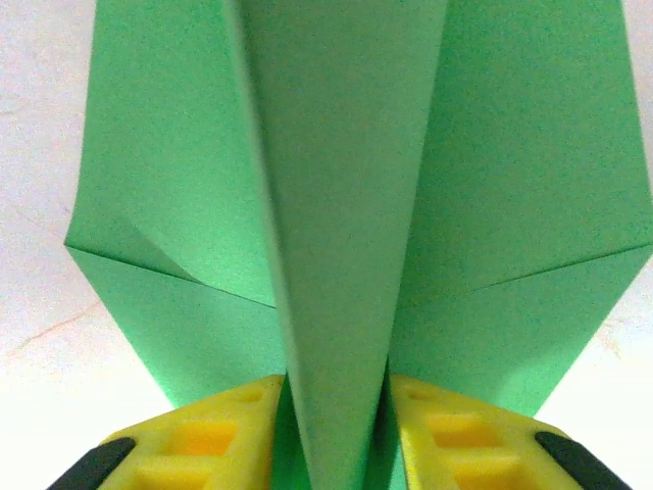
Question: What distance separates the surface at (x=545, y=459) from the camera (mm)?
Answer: ~57 millimetres

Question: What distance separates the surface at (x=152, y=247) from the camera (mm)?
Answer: ~83 millimetres

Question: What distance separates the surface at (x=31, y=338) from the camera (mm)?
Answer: ~93 millimetres

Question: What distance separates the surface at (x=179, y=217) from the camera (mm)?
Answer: ~81 millimetres

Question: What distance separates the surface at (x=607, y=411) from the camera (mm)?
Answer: ~92 millimetres

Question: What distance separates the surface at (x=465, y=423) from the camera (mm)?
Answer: ~71 millimetres

